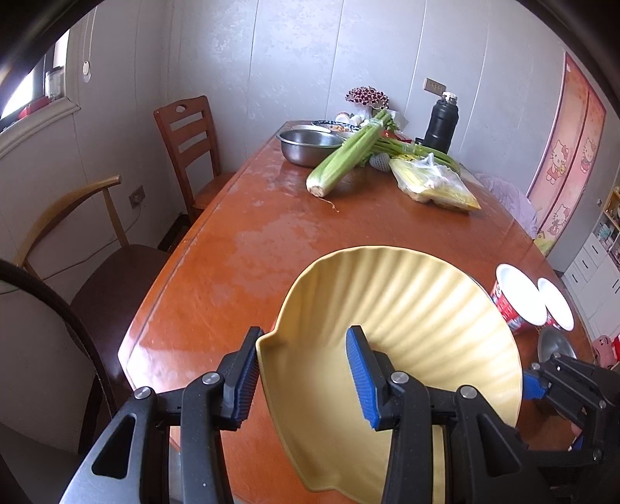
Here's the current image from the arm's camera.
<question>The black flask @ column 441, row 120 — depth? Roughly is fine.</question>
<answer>60 centimeters.</answer>
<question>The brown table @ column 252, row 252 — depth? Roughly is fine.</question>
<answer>30 centimeters.</answer>
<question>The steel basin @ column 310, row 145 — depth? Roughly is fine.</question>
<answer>45 centimeters.</answer>
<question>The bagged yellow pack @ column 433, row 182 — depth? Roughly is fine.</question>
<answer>42 centimeters.</answer>
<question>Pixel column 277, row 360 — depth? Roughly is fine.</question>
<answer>11 centimeters.</answer>
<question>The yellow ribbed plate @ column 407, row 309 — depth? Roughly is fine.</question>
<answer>14 centimeters.</answer>
